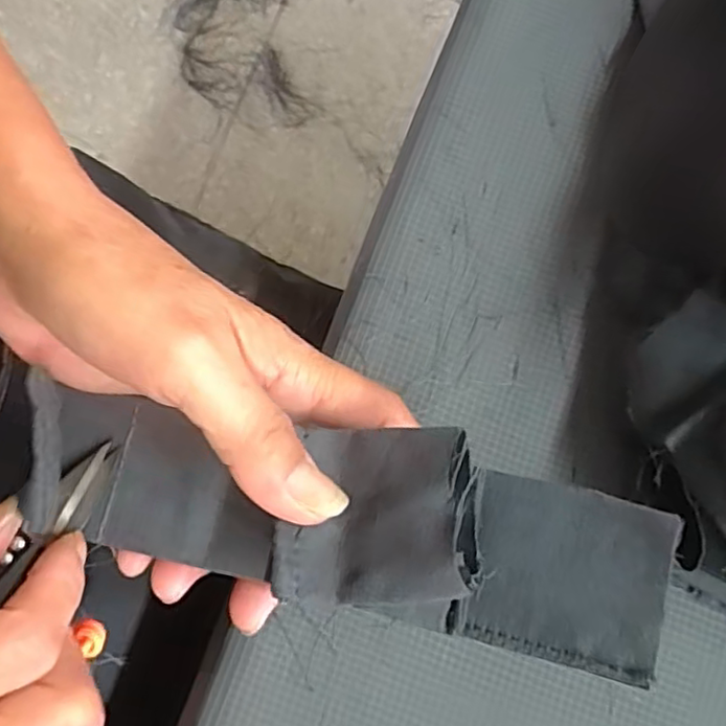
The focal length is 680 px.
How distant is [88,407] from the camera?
21.4cm

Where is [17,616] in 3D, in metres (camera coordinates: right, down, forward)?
(-0.082, 0.060, 0.161)

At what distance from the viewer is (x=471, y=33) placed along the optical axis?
313mm

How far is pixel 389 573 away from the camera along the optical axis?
16.2cm

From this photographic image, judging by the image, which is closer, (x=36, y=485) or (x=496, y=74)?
(x=36, y=485)

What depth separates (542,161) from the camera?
303mm

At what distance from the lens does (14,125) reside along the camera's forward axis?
0.17 metres

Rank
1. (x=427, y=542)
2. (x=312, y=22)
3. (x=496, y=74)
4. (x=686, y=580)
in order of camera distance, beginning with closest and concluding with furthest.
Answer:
(x=427, y=542)
(x=686, y=580)
(x=496, y=74)
(x=312, y=22)

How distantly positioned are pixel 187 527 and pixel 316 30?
1221 mm

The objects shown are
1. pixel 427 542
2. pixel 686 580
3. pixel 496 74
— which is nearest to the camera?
pixel 427 542

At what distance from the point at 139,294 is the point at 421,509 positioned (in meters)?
0.08

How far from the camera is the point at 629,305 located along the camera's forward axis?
28.7 cm

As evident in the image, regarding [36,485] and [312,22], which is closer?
[36,485]

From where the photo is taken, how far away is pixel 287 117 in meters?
1.21

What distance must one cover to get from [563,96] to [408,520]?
0.751ft

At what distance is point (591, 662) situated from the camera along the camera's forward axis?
0.17 meters

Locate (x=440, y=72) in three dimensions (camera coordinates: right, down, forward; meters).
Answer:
(0.036, -0.132, 0.309)

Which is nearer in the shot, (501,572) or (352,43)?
(501,572)

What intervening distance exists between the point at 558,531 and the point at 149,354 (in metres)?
0.11

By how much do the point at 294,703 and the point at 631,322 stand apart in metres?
0.20

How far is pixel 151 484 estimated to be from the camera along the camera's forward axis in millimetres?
206

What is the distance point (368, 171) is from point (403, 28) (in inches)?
11.45

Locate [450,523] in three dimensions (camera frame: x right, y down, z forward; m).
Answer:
(0.020, 0.037, 0.155)
